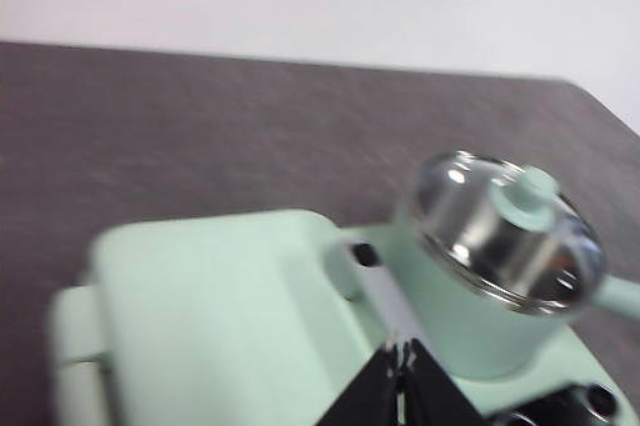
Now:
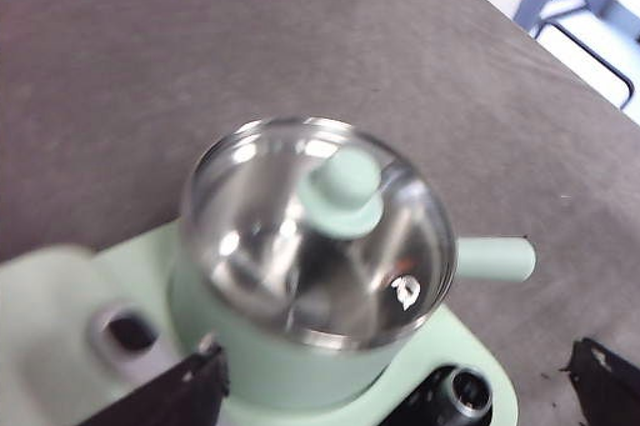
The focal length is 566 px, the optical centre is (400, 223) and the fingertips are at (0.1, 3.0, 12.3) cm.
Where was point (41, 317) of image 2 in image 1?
[297, 244]
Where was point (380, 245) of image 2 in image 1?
[546, 247]
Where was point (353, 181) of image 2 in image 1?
[535, 187]
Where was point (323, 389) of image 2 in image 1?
[484, 349]
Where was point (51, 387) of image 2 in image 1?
[301, 286]
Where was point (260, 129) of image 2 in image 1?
[465, 158]
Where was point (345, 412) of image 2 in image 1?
[496, 387]
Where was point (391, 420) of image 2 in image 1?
[530, 407]
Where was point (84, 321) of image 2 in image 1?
[328, 252]
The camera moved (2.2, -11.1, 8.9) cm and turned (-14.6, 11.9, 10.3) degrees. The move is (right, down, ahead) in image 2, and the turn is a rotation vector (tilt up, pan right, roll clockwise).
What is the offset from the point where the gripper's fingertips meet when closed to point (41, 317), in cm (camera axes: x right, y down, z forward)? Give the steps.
In image 1: (297, 244)
Lens distortion: small
Without the rotation = (297, 244) rotated by (14.6, -11.9, -10.3) degrees = (158, 126)
Disparity in y = 126 - 317 = -191 px
Pixels from centre = 126 - 223 = -97 px
Depth = (focal length · move down - pixels from centre · move ahead) / disparity = (566 · (-11.1) - (-97) · 8.9) / (-191) = (-6282.6 - (-863.3)) / (-191) = -5419.3 / (-191) = 28.4 cm
Right of the camera = (x - centre x) · depth / focal length = (41 - 400) · 28.4 / 566 = -18.0 cm
Down from the camera = (y - centre y) · depth / focal length = (317 - 223) · 28.4 / 566 = 4.7 cm
From the fingertips = (right, down, depth) - fingertips = (-18.0, 4.7, 28.4) - (0.1, 3.0, 12.3) = (-18.1, 1.7, 16.1) cm
Between the fingers? no
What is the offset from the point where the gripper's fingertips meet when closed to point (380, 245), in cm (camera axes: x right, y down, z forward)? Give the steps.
In image 1: (546, 247)
Lens distortion: small
Without the rotation = (546, 247) rotated by (14.6, -11.9, -10.3) degrees = (416, 87)
Disparity in y = 87 - 245 = -158 px
Pixels from centre = 87 - 223 = -136 px
Depth = (focal length · move down - pixels from centre · move ahead) / disparity = (566 · (-11.1) - (-136) · 8.9) / (-158) = (-6282.6 - (-1210.4)) / (-158) = -5072.2 / (-158) = 32.1 cm
Right of the camera = (x - centre x) · depth / focal length = (380 - 400) · 32.1 / 566 = -1.1 cm
Down from the camera = (y - centre y) · depth / focal length = (245 - 223) · 32.1 / 566 = 1.2 cm
From the fingertips = (right, down, depth) - fingertips = (-1.1, 1.2, 32.1) - (0.1, 3.0, 12.3) = (-1.2, -1.8, 19.8) cm
Between the fingers? no
